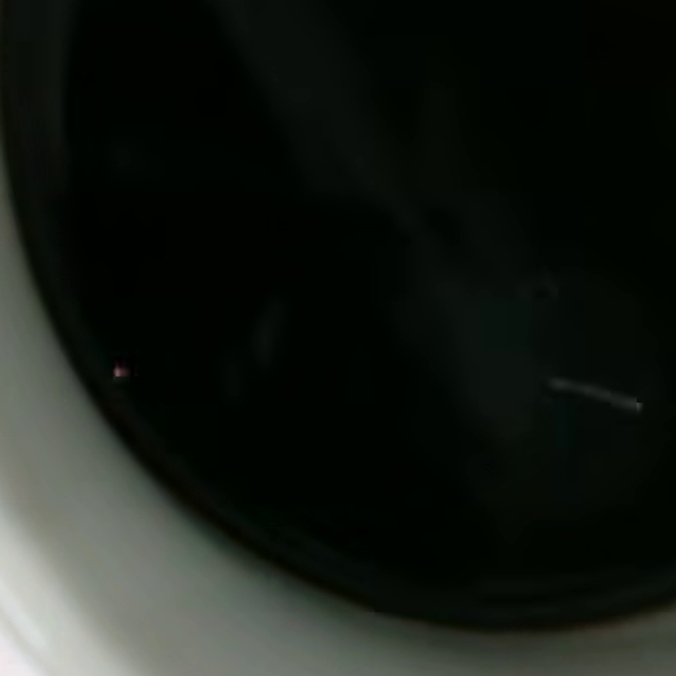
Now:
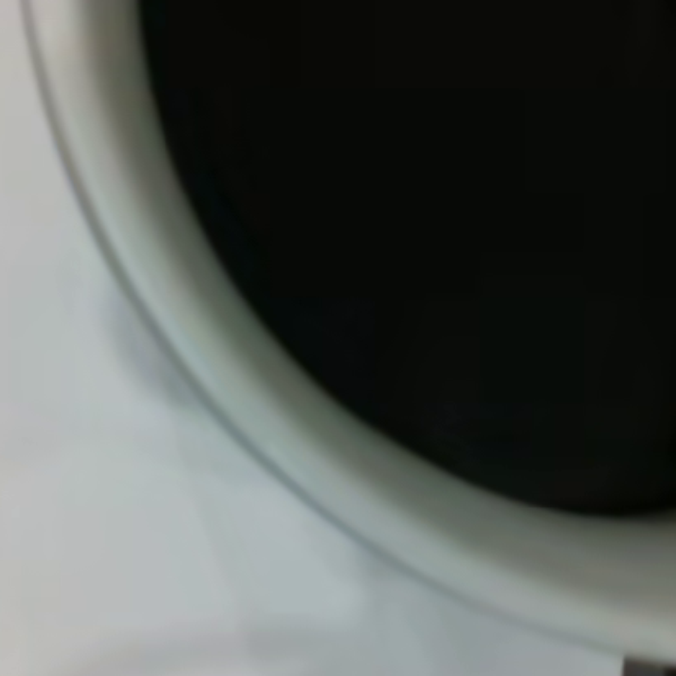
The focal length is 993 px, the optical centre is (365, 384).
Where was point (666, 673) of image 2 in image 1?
on the gripper
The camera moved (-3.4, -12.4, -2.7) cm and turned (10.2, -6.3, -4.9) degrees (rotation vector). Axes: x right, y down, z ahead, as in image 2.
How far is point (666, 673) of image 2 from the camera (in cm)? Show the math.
Same point in image 1: it moves with the camera, so can't triangulate
Estimated depth: about 10.1 cm
